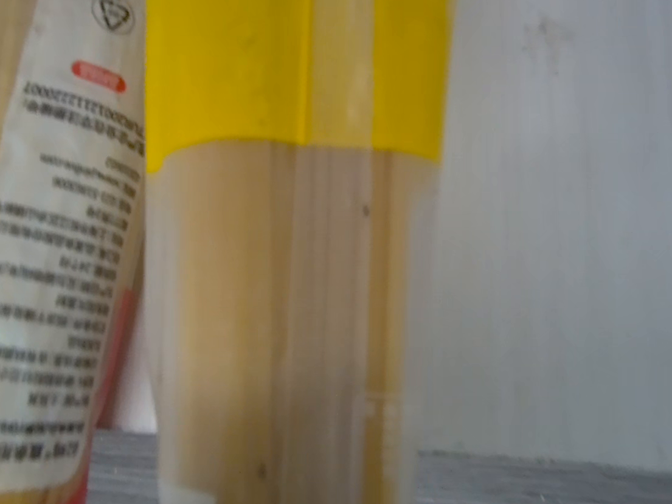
In this image, the depth of point column 579, row 430 is roughly 4.2 inches.
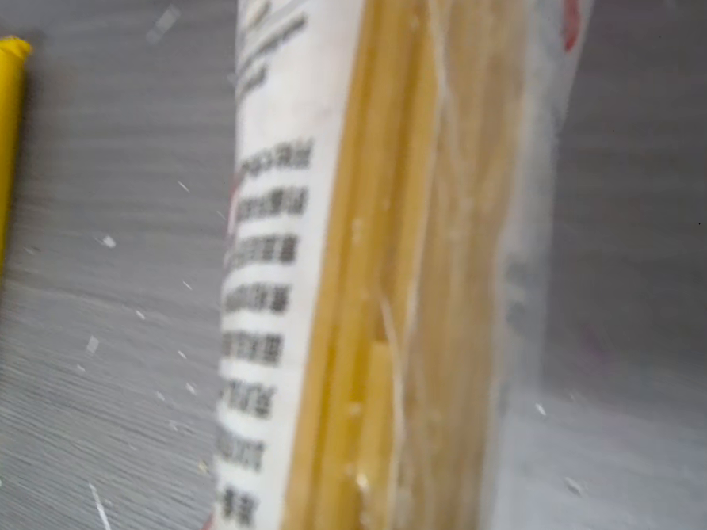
In this image, the depth of point column 161, row 282 is roughly 10.9 inches.
